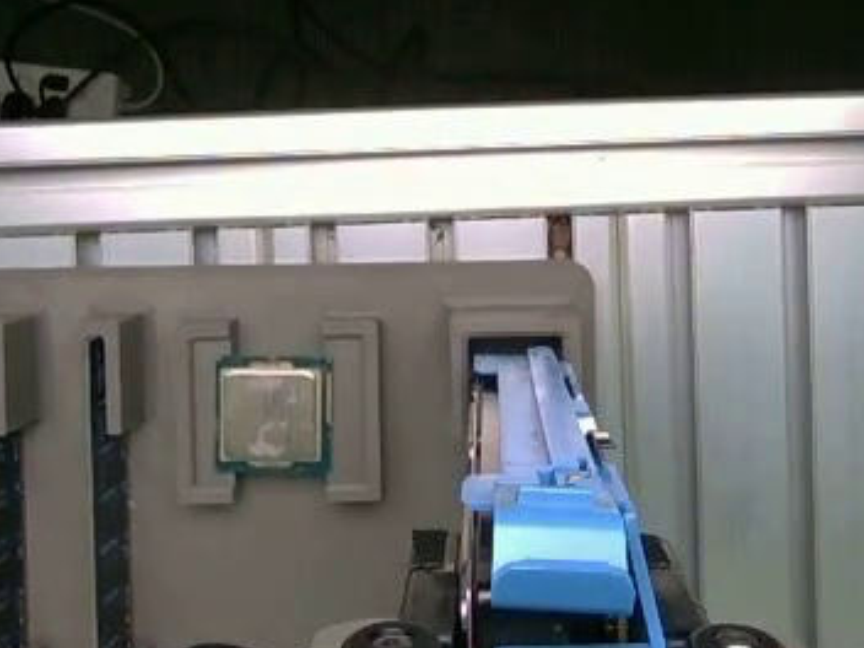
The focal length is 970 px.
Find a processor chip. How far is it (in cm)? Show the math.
Position in the image: (273, 416)
Edges: (274, 359), (274, 472)
Size in pixels = 472 − 359 = 113 px
Physical size ≈ 3.6 cm
Depth = focal length × physical size / size in pixels = 970 × 3.6 / 113 = 30.9 cm
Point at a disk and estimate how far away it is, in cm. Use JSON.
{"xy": [533, 420], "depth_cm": 18.8}
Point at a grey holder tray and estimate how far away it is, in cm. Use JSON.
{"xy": [406, 298], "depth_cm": 32.0}
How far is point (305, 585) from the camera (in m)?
0.320
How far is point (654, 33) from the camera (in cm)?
117.6
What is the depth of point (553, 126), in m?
0.330
